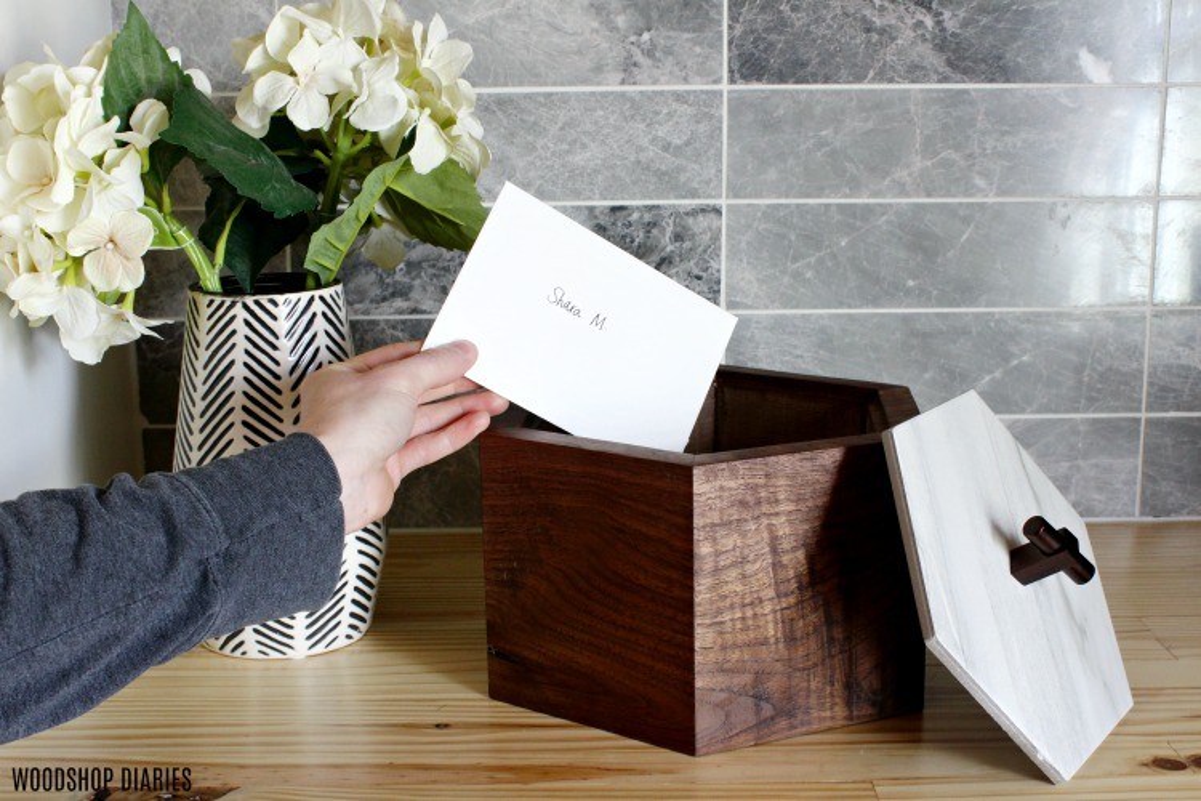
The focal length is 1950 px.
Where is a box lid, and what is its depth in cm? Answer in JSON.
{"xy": [987, 601], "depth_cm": 108.3}
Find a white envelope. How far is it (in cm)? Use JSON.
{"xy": [583, 329], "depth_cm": 117.6}
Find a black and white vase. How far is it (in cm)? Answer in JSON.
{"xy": [261, 412], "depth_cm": 120.9}
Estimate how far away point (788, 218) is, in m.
1.437
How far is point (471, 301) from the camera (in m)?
1.151
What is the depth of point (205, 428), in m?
1.223
